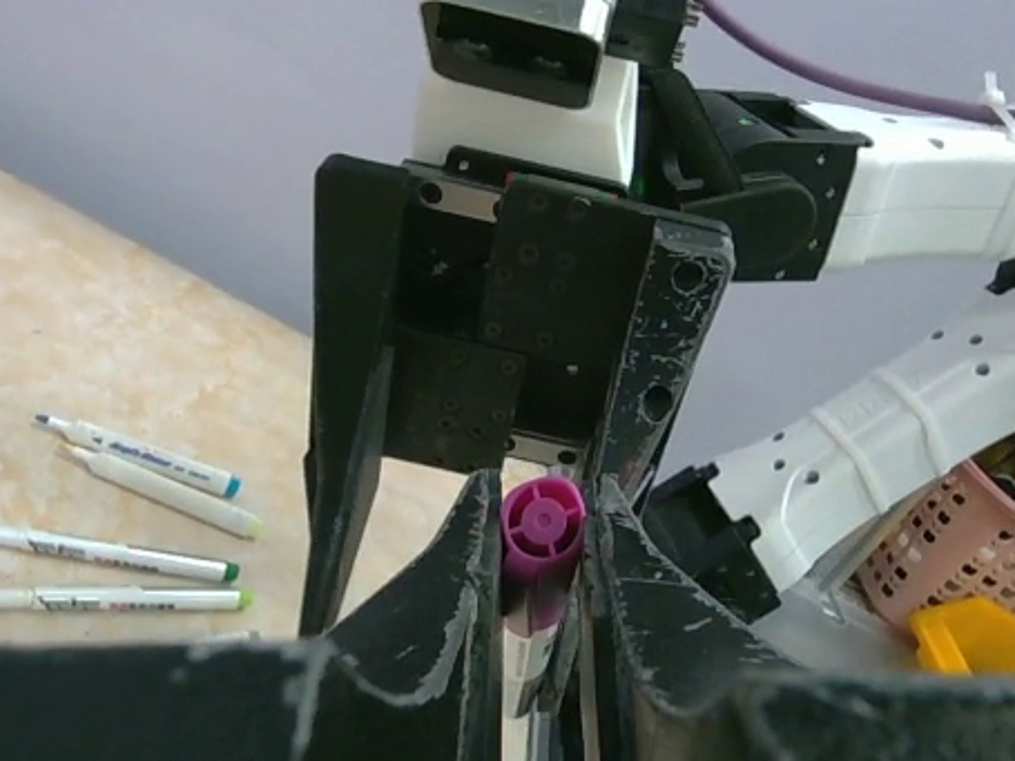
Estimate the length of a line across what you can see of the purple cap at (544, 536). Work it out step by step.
Physical span ≈ 1.4 cm
Edge pixels: (544, 478), (544, 574)
Span in pixels = 574 − 478 = 96 px
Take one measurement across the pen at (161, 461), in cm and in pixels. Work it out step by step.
Physical span ≈ 11.1 cm
Edge pixels: (36, 416), (237, 489)
Span in pixels = √((237 − 36)² + (489 − 416)²) = 214 px
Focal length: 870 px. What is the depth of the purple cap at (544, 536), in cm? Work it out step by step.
Depth = focal length × physical span ÷ span in pixels = 870 × 1.4 ÷ 96 = 12.7 cm
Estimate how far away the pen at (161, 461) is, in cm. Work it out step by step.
Depth = focal length × physical span ÷ span in pixels = 870 × 11.1 ÷ 214 = 45.1 cm
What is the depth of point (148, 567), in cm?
42.6
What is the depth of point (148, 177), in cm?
71.0
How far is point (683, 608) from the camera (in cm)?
8.8
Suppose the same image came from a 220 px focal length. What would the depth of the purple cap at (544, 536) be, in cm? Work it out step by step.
Depth = focal length × physical span ÷ span in pixels = 220 × 1.4 ÷ 96 = 3.2 cm
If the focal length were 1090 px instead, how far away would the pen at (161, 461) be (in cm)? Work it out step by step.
Depth = focal length × physical span ÷ span in pixels = 1090 × 11.1 ÷ 214 = 56.5 cm
